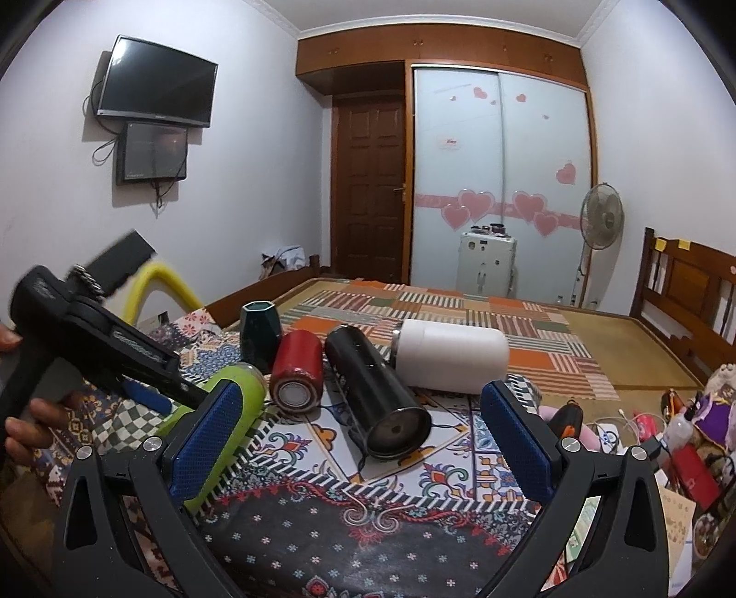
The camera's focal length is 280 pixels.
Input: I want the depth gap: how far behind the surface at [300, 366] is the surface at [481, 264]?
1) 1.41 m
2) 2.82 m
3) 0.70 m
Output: 1) 1.41 m
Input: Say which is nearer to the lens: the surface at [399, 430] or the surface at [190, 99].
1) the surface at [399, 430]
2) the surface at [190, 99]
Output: 1) the surface at [399, 430]
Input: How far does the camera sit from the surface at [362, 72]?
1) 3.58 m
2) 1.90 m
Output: 2) 1.90 m
